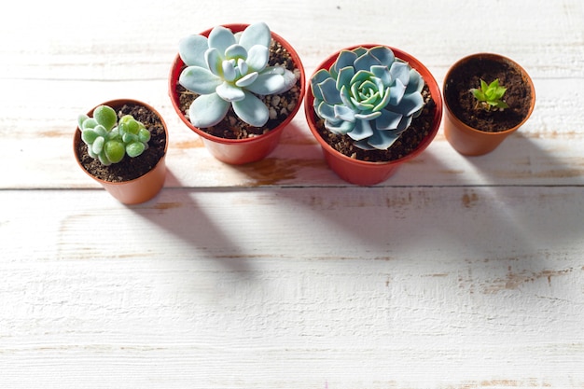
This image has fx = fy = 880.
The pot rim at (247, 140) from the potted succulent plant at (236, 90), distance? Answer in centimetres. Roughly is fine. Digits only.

4

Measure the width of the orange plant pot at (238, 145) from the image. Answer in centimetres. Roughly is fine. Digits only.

10

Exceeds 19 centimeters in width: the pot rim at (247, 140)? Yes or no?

No.

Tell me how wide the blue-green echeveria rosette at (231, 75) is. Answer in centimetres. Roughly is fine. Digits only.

7

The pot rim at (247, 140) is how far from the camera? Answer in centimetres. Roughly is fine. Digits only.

58

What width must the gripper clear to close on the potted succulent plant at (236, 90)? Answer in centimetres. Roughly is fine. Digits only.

9

